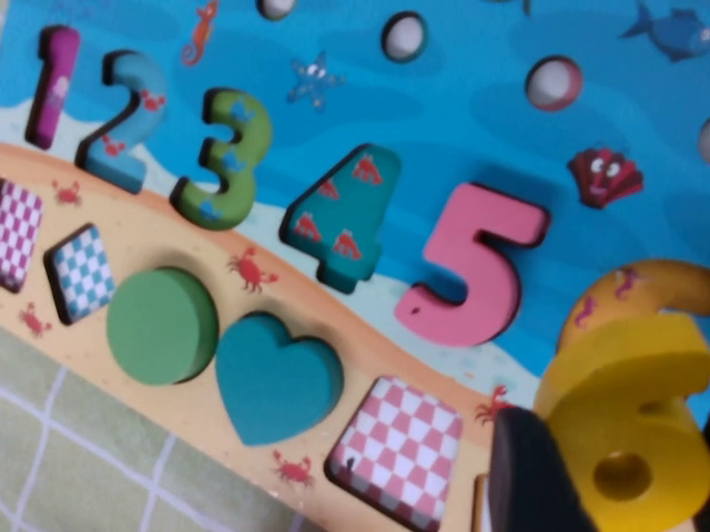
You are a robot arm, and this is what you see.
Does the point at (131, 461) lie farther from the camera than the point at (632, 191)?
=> yes
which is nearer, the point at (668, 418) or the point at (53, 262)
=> the point at (668, 418)
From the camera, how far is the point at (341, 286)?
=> about 18.5 cm
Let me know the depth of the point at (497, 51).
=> about 16.5 cm
